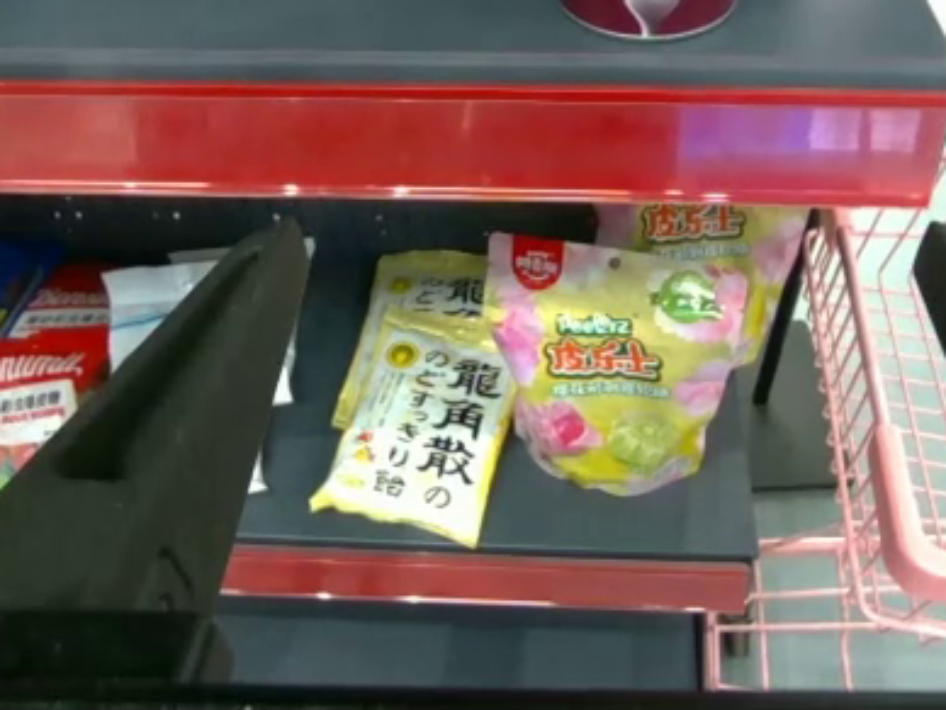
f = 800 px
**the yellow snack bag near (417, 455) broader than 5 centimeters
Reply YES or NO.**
YES

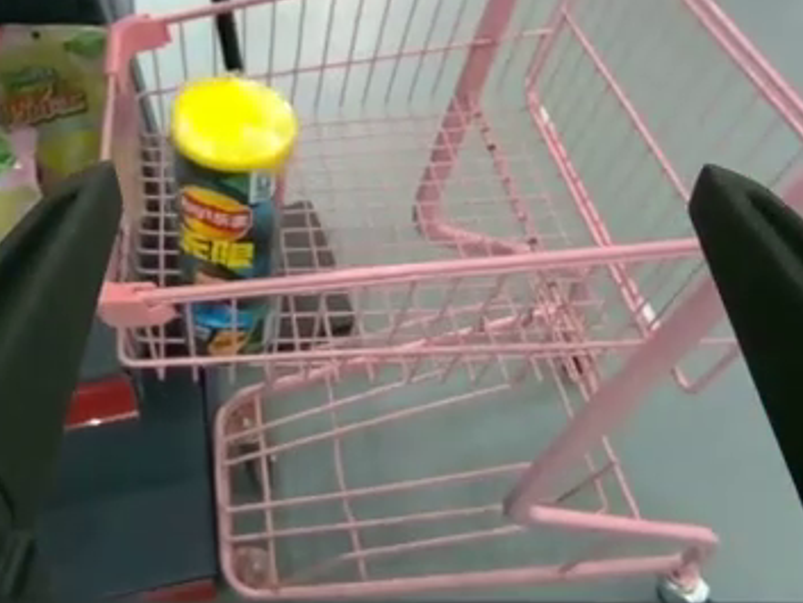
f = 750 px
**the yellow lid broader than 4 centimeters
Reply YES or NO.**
YES

